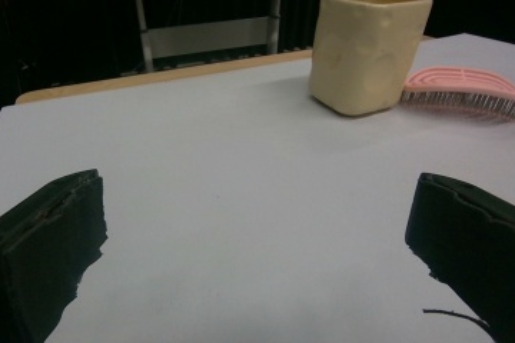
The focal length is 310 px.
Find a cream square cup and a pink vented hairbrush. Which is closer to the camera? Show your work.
Cream square cup: pixel (369, 30), depth ≈ 27.8 cm
Pink vented hairbrush: pixel (444, 89), depth ≈ 32.6 cm
Depths: 27.8 < 32.6
Closer to the camera: cream square cup
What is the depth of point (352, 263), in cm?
19.0
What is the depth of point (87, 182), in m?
0.080
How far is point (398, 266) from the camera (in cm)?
18.7
